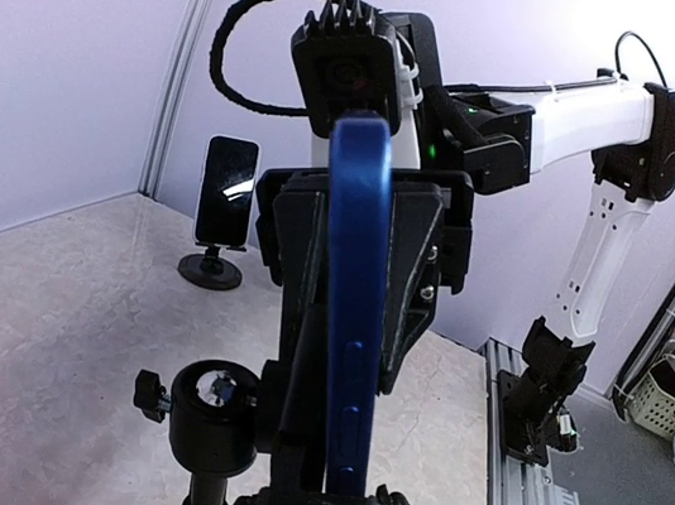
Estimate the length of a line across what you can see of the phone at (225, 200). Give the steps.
Physical span ≈ 14.6 cm
Edge pixels: (219, 245), (234, 138)
Span in the image = √((234 − 219)² + (245 − 138)²) = 108 px
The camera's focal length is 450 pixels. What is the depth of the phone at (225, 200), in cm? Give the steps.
Depth = focal length × physical span / span in the image = 450 × 14.6 / 108 = 60.8 cm
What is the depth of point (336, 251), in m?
0.062
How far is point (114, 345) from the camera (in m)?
0.432
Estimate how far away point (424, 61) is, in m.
0.224
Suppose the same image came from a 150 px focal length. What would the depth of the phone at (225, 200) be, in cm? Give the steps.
Depth = focal length × physical span / span in the image = 150 × 14.6 / 108 = 20.3 cm
